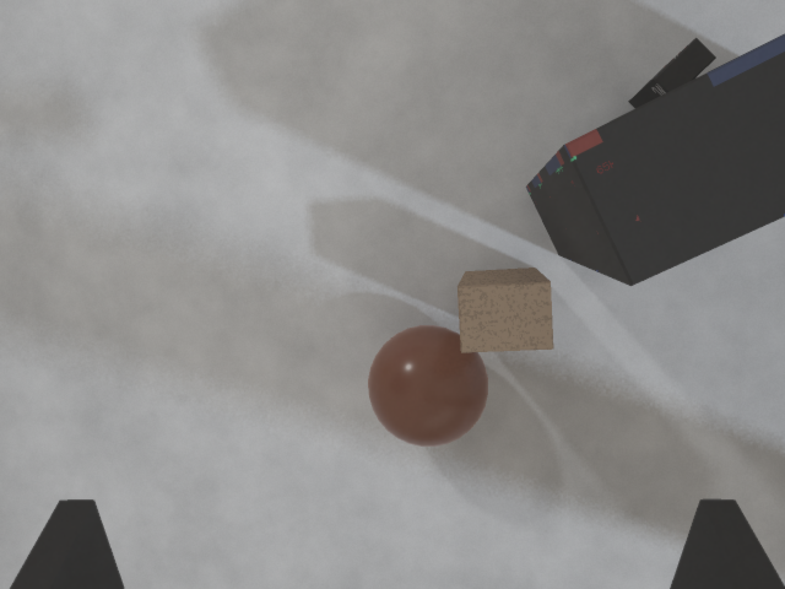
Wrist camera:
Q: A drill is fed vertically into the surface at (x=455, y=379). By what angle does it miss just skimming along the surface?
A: 54°
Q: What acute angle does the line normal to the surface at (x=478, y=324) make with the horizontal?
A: 90°
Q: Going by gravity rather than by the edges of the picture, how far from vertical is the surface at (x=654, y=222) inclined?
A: 90°
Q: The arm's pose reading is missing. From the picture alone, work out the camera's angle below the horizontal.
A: 80°
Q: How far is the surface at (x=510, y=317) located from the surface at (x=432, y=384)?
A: 6 centimeters
